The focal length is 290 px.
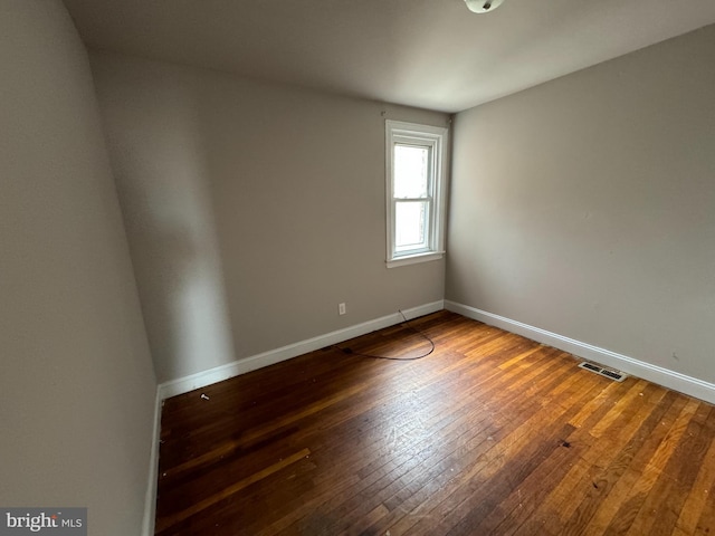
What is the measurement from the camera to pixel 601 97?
7.07 feet

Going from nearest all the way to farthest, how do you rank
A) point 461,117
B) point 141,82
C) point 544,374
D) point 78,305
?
point 78,305 < point 141,82 < point 544,374 < point 461,117

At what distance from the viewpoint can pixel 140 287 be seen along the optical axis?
1968 mm

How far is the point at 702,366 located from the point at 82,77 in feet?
13.2

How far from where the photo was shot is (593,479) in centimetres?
144

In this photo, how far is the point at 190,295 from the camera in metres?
2.15

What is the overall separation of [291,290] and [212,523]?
5.17ft

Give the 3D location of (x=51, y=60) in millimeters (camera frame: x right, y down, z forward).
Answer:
(-1087, -738, 1034)

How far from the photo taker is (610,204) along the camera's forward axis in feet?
7.29

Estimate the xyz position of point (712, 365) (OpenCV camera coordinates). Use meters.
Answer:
(2.32, 0.64, 1.90)

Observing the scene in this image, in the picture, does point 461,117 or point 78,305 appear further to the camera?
point 461,117

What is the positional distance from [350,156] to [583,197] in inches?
77.9

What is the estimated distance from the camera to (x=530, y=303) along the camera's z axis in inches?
112

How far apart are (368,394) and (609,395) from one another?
168 centimetres

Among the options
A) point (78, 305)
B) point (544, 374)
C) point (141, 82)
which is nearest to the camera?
point (78, 305)

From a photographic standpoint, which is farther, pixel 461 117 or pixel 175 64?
pixel 461 117

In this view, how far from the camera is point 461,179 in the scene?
3277 mm

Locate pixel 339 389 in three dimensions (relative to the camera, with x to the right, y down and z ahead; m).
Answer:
(-0.14, 0.91, 2.19)

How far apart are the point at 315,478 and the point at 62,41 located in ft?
7.42

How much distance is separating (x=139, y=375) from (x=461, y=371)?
86.7 inches

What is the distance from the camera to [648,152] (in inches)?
78.6

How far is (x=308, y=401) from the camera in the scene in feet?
6.78

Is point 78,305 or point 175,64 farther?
point 175,64
